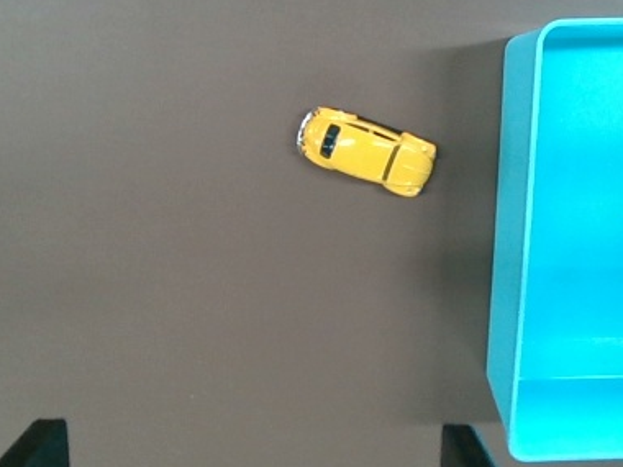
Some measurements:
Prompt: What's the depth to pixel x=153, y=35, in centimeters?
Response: About 49.1cm.

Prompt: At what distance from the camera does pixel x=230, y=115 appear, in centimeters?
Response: Close to 51.0cm.

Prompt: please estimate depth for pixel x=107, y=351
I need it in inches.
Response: About 22.5in.

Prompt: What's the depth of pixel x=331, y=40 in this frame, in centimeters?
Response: It's 49.4cm away.

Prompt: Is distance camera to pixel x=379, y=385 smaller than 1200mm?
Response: Yes

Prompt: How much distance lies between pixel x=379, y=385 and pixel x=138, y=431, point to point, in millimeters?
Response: Straight line: 228mm.

